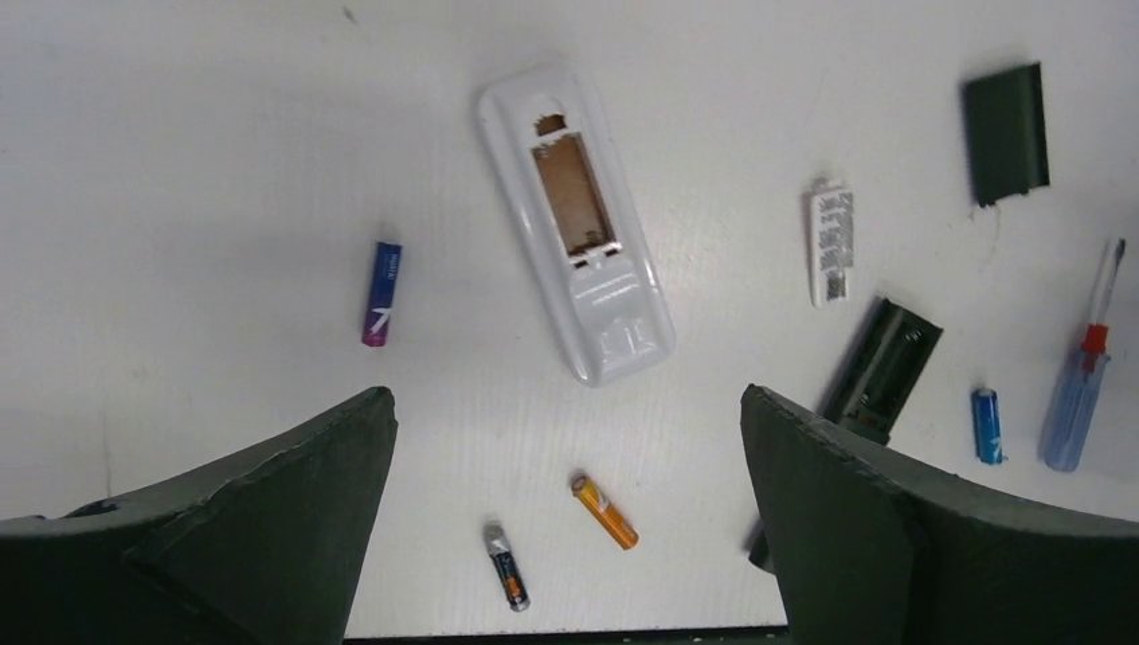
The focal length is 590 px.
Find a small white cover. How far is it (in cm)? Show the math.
Position in the image: (833, 242)
Edge pixels: (830, 180), (830, 301)
Apparent span = 301 - 180 = 121 px
Actual span ≈ 5.7 cm
Depth = focal length * actual span / apparent span = 590 * 5.7 / 121 = 27.8 cm
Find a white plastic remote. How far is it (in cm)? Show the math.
Position in the image: (578, 230)
Edge pixels: (527, 71), (628, 374)
Apparent span = sqrt((628 - 527)^2 + (374 - 71)^2) = 319 px
Actual span ≈ 13.0 cm
Depth = focal length * actual span / apparent span = 590 * 13.0 / 319 = 24.0 cm
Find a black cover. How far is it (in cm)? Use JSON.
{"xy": [1006, 132], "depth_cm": 28.0}
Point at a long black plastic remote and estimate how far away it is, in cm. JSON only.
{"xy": [880, 366], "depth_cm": 28.9}
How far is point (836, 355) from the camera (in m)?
0.293
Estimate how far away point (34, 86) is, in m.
0.210
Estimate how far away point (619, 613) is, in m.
0.299
